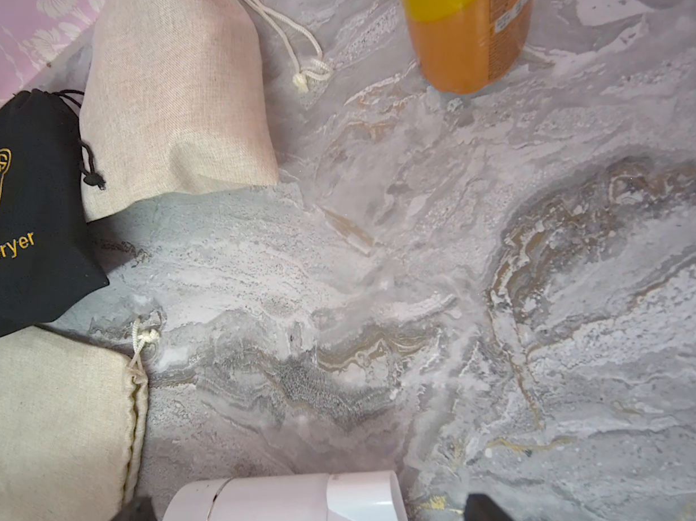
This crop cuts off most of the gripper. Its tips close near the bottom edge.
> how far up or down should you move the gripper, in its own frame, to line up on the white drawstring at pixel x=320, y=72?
Up by 105 mm.
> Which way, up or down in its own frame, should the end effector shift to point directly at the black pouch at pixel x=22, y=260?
Down.
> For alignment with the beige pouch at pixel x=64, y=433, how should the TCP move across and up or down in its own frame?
Left by 251 mm; down by 201 mm.
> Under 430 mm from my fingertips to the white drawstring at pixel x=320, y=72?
Yes.
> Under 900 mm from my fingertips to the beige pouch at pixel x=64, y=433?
Yes.
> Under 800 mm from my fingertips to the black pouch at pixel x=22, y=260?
Yes.
